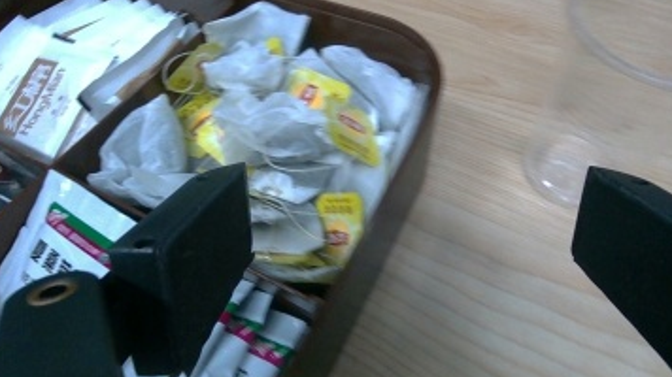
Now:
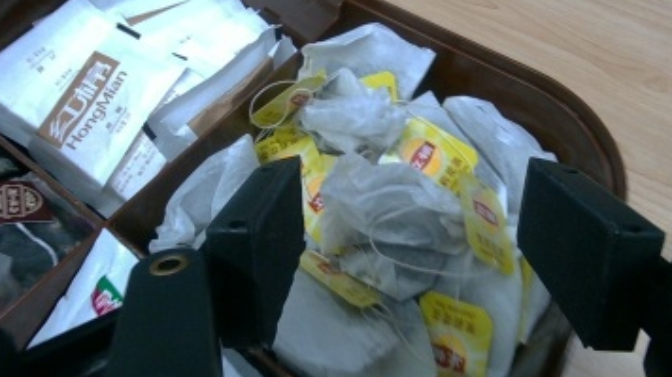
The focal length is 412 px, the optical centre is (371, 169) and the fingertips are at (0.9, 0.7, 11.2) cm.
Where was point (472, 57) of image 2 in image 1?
[344, 17]
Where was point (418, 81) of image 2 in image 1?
[298, 40]
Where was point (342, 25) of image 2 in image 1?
[236, 8]
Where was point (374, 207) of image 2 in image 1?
[261, 128]
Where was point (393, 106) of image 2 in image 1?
[271, 55]
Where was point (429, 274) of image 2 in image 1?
[319, 180]
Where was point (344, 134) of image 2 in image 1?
[236, 81]
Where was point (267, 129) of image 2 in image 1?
[184, 94]
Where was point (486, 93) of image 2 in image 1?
[356, 43]
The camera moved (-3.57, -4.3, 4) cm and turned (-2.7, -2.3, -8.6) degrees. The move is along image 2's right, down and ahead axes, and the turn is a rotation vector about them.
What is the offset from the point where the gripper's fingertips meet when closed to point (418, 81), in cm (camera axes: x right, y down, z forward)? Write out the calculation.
In image 1: (298, 40)
Lens distortion: small
Corrected for the turn = (298, 40) rotated by (2.7, 2.3, 8.6) degrees = (336, 11)
Parallax in x = 336 − 418 = -82 px
Pixels from centre = 336 − 371 = -35 px
Depth = (focal length × move right − pixels from centre × move ahead) ÷ parallax = (412 × (-3.57) − (-35) × 4) ÷ (-82) = (-1470.84 − (-140)) ÷ (-82) = -1330.84 ÷ (-82) = 16.2 cm
Right of the camera = (x − centre x) × depth ÷ focal length = (418 − 371) × 16.2 ÷ 412 = 1.8 cm
Down from the camera = (y − centre y) × depth ÷ focal length = (81 − 169) × 16.2 ÷ 412 = -3.5 cm
From the fingertips = (right, down, depth) − fingertips = (1.8, -3.5, 16.2) − (0.9, 0.7, 11.2) = (0.9, -4.2, 5.0) cm
Between the fingers? no
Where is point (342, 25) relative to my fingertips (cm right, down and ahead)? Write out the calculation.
In image 1: (236, 8)
Lens distortion: small
Corrected for the turn = (236, 8) rotated by (2.7, 2.3, 8.6) degrees = (279, -30)
Parallax in x = 279 − 342 = -63 px
Pixels from centre = 279 − 371 = -92 px
Depth = (focal length × move right − pixels from centre × move ahead) ÷ parallax = (412 × (-3.57) − (-92) × 4) ÷ (-63) = (-1470.84 − (-368)) ÷ (-63) = -1102.84 ÷ (-63) = 17.5 cm
Right of the camera = (x − centre x) × depth ÷ focal length = (342 − 371) × 17.5 ÷ 412 = -1.2 cm
Down from the camera = (y − centre y) × depth ÷ focal length = (25 − 169) × 17.5 ÷ 412 = -6.1 cm
From the fingertips = (right, down, depth) − fingertips = (-1.2, -6.1, 17.5) − (0.9, 0.7, 11.2) = (-2.1, -6.8, 6.3) cm
Between the fingers? no
